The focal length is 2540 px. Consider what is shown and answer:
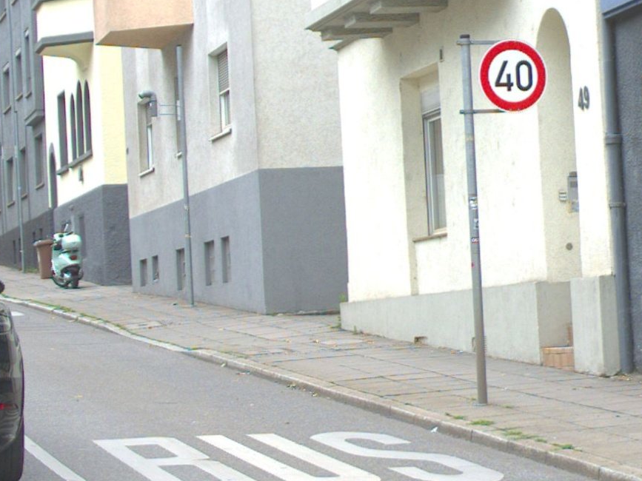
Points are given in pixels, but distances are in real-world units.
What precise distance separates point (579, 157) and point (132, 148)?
30.2 meters

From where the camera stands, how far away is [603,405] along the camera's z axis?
19.9 metres

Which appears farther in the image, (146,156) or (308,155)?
(146,156)

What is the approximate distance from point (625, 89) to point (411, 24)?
20.3ft

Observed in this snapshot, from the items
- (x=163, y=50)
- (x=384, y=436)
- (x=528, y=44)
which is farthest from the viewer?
(x=163, y=50)

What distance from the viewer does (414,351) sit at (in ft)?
89.7

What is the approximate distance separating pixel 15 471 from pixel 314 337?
54.5 feet

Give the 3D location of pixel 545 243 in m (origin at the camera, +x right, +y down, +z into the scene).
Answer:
(2.20, 0.03, 24.85)

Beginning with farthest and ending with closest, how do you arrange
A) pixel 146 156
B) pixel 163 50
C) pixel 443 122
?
pixel 146 156 > pixel 163 50 > pixel 443 122

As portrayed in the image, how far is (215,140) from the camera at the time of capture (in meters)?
42.3

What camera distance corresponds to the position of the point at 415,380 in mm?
23912

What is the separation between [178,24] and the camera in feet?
137

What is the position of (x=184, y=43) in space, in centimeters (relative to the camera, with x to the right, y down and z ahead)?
(-233, -336, 4368)

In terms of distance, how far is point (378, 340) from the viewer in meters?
30.2

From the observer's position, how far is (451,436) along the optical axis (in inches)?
769

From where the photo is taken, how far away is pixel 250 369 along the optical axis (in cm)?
2762

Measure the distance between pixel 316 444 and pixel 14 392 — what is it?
4.72 meters

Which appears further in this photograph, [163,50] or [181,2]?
[163,50]

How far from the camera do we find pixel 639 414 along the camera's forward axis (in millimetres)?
19036

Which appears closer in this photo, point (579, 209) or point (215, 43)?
point (579, 209)

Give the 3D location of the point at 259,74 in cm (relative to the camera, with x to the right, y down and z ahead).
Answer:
(-92, -248, 3824)

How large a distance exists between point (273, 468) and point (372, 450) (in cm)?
139

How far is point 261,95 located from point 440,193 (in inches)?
376
